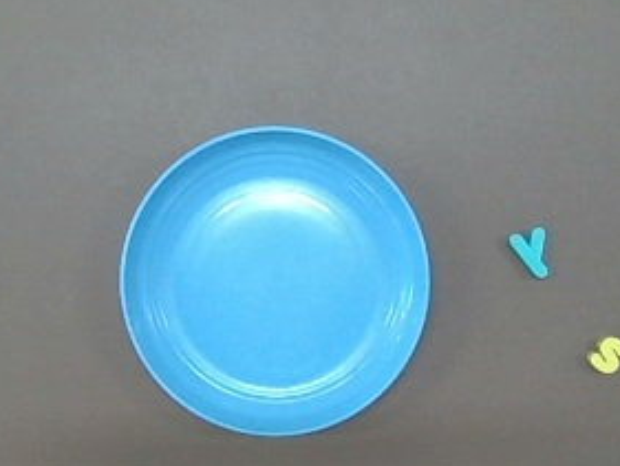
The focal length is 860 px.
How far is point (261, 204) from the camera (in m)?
0.56
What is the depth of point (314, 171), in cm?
54.9
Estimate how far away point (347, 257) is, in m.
0.56
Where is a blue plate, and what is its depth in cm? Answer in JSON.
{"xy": [153, 279], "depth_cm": 55.7}
